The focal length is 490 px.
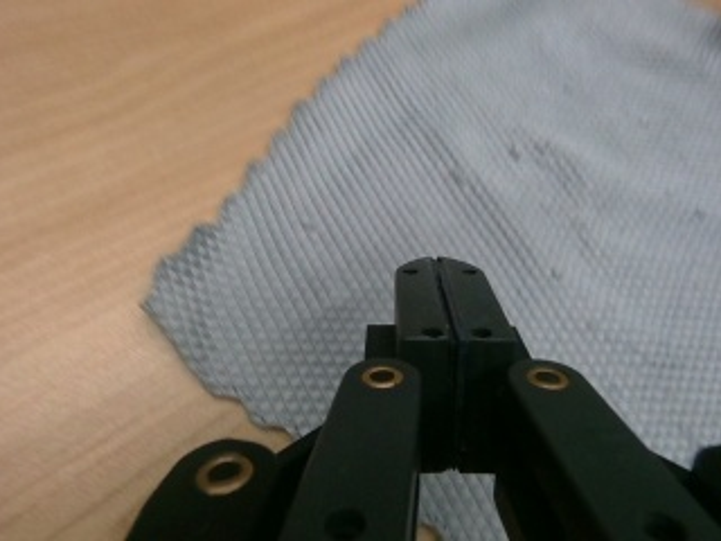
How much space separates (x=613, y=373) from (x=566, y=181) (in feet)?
0.221

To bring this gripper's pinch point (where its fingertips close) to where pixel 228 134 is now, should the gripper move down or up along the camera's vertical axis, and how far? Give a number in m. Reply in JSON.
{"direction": "up", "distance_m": 0.054}

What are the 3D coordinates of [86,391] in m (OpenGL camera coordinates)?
(-0.070, -0.031, -0.130)

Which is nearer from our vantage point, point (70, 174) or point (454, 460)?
point (454, 460)

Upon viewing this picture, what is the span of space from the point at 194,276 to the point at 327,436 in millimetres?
97

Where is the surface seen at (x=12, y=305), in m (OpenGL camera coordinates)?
(-0.094, -0.009, -0.137)

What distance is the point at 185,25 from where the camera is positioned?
0.189 m

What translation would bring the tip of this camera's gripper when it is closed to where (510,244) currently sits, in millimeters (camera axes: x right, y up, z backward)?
(33, 16, -45)

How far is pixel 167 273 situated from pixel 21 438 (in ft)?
0.174

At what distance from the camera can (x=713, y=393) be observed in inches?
5.78

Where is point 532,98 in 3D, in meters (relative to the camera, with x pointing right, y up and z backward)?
(0.068, 0.068, -0.189)

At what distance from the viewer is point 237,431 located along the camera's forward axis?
0.130 meters

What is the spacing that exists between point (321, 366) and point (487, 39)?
0.149 m

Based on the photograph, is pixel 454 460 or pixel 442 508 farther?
pixel 442 508

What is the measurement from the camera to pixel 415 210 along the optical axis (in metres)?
0.160

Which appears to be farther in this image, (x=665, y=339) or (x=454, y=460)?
(x=665, y=339)

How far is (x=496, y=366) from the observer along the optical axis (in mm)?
78

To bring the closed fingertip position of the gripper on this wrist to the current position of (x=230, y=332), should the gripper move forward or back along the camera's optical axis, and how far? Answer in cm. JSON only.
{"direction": "forward", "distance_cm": 2.6}

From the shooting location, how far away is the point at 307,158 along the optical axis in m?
0.167

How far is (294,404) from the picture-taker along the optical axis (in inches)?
5.22

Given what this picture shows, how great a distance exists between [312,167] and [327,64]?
5.0 centimetres

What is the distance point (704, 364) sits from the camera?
15.0cm

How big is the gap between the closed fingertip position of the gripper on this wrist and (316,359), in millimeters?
41

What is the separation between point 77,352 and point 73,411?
15 mm

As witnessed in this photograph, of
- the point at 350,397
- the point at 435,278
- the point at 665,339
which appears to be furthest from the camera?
the point at 665,339

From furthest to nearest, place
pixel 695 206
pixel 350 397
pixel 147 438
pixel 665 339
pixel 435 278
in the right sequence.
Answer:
pixel 695 206 > pixel 665 339 > pixel 147 438 > pixel 435 278 > pixel 350 397

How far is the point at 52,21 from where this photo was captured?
183 millimetres
